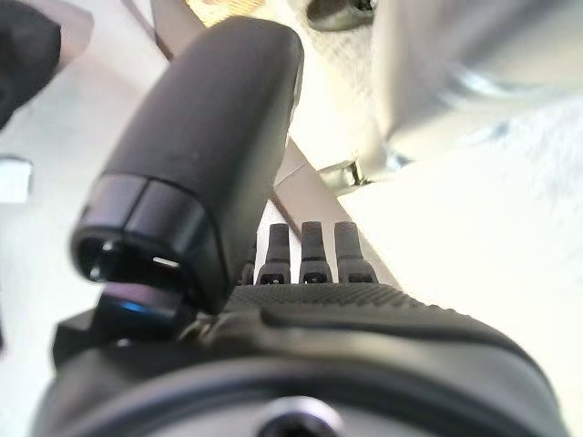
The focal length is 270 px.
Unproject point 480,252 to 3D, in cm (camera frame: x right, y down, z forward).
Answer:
(42.5, 7.3, 55.4)

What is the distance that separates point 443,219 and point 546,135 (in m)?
0.228

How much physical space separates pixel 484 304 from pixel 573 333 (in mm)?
176

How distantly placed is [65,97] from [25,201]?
158 millimetres

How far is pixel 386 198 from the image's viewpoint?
1.903 feet

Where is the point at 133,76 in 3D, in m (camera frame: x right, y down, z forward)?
(-0.215, -0.222, 0.437)

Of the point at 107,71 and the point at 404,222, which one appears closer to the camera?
the point at 107,71

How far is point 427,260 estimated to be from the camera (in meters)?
0.582

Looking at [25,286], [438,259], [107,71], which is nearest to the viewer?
[25,286]

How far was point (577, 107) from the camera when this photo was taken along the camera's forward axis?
1.566ft

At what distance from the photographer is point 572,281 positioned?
1.709 ft

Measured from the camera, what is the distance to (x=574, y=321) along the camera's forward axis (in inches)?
20.88

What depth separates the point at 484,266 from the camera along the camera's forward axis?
1.827 feet

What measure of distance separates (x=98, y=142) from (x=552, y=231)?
79.1 cm

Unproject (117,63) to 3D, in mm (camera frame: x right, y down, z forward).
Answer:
(-239, -241, 431)

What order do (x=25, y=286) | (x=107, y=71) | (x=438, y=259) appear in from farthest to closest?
1. (x=438, y=259)
2. (x=107, y=71)
3. (x=25, y=286)

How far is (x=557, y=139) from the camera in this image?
49.3 centimetres

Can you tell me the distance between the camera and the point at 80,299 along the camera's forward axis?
0.325 metres

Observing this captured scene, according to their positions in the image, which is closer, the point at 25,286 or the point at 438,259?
the point at 25,286

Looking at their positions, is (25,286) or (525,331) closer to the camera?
(25,286)

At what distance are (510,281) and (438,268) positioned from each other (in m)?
0.134

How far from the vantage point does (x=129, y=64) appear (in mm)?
444

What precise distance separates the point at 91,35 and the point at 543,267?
2.956 ft
